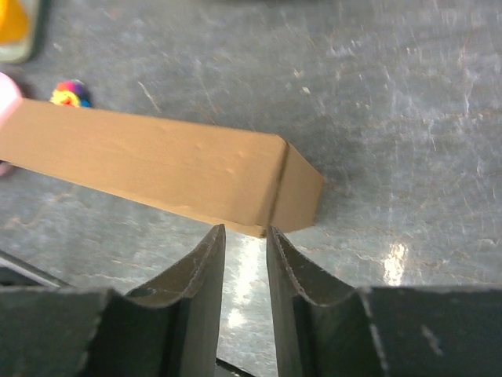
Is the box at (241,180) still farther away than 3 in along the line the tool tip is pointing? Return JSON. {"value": false}
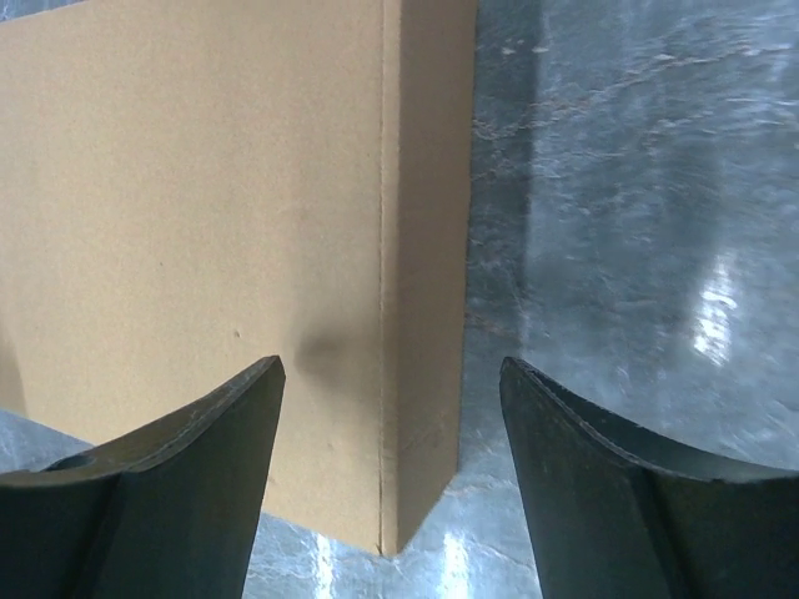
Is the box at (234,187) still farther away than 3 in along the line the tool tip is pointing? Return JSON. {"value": false}
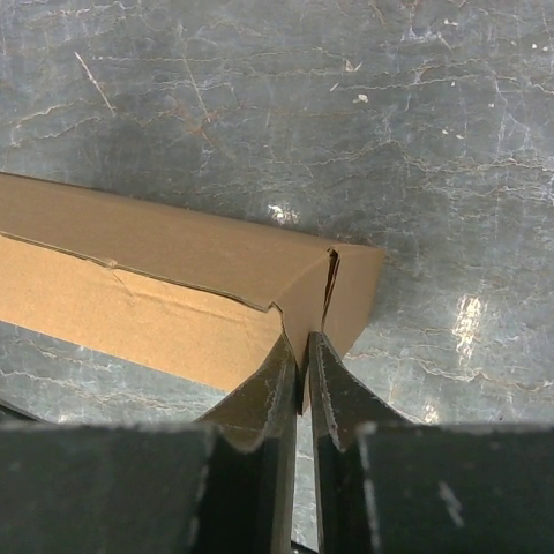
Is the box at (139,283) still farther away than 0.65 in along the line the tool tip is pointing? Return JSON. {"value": true}
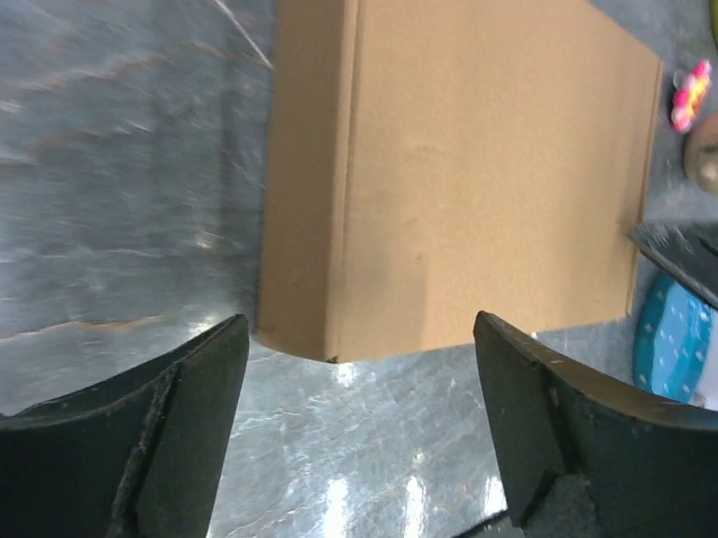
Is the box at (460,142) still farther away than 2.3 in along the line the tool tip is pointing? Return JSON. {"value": true}
